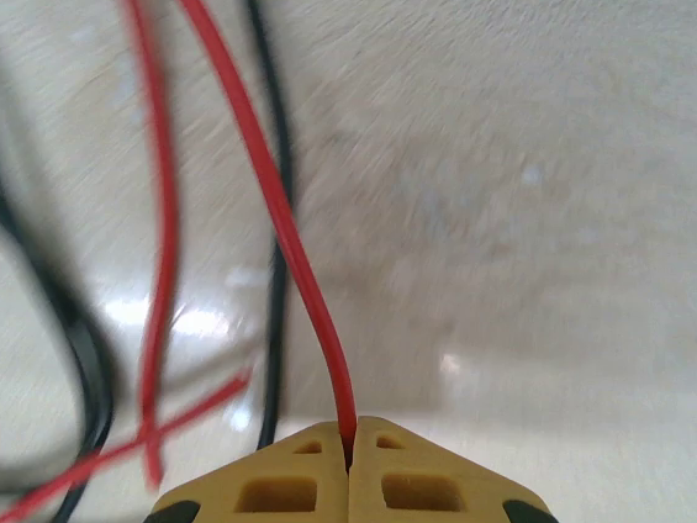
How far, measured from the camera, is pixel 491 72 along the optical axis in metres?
0.081

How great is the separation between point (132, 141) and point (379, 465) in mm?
69

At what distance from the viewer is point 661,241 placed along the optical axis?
3.52 inches

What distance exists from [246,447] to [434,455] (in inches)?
1.92

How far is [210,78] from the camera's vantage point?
82 mm

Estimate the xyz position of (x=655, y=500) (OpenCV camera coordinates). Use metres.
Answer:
(0.070, 0.054, 0.109)

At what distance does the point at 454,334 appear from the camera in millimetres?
97

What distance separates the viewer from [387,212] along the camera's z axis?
89mm

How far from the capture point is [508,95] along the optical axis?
82mm

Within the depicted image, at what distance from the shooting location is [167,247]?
0.298ft

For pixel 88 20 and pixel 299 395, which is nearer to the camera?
pixel 88 20

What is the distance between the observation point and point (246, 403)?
0.338 feet

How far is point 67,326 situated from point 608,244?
105mm

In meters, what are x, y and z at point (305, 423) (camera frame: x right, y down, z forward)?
(-0.009, 0.035, 0.104)

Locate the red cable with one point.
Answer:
(296, 260)

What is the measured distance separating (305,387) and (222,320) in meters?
0.022
